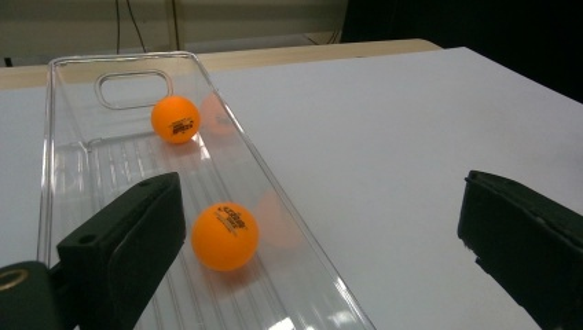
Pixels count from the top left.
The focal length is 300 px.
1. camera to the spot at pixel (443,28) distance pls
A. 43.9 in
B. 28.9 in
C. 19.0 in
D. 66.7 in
A
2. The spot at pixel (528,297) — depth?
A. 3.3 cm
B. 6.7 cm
B
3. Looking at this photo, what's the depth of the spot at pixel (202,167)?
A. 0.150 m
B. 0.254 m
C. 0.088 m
B
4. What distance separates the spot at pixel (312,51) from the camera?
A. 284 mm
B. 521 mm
B
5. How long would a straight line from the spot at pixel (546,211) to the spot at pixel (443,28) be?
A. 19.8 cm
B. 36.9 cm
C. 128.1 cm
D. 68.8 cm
C
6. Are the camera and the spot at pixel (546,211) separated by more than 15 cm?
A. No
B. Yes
A
